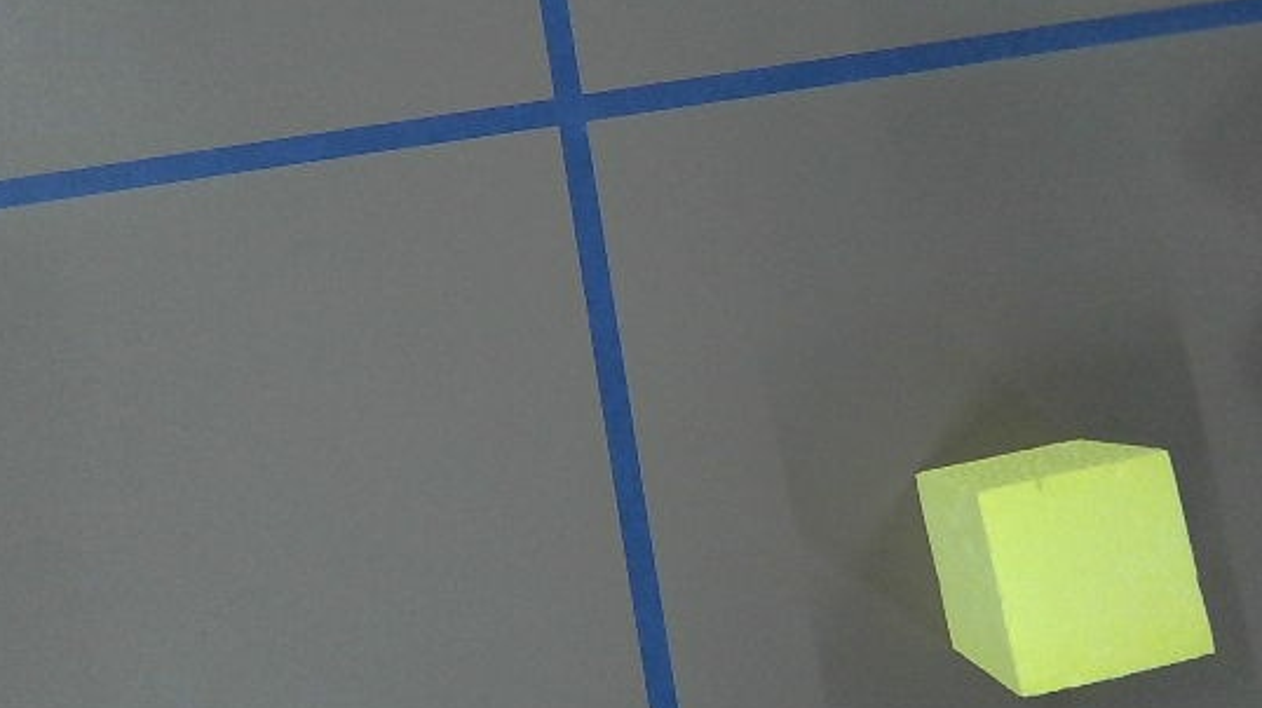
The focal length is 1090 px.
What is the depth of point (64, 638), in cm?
38.2
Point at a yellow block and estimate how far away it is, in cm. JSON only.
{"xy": [1070, 563], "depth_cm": 32.3}
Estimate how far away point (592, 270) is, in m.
0.392
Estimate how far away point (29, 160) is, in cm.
39.3
